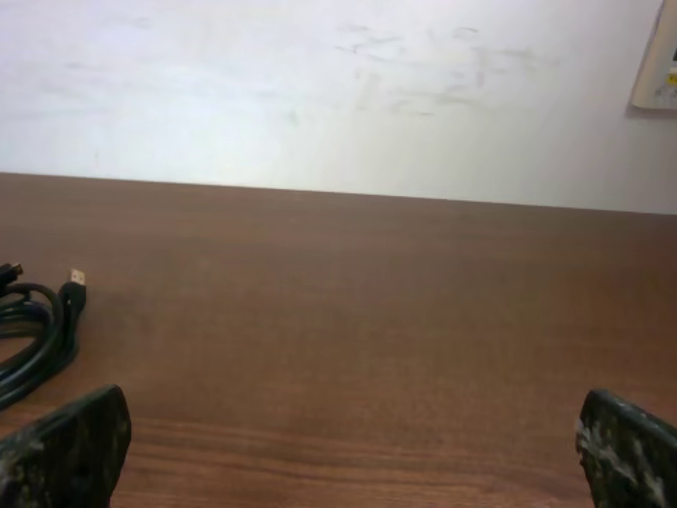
Which one is closer to the lens, pixel <258, 356> or pixel <88, 232>, in this image?
(A) pixel <88, 232>
(B) pixel <258, 356>
B

How far away from the viewer does pixel <127, 349> sit?
(A) 36.0cm
(B) 17.2cm
(C) 75.5cm
(D) 158.2cm
A

Let me check the distance from pixel <127, 349> to pixel <394, 172>.
(A) 39.3cm
(B) 67.2cm
A

How far does the camera sit from pixel <200, 250>?
(A) 105.9cm
(B) 49.4cm
(C) 23.0cm
B

Compute the depth of pixel <394, 172> in camera coordinates.
(A) 61.2cm
(B) 91.3cm
A

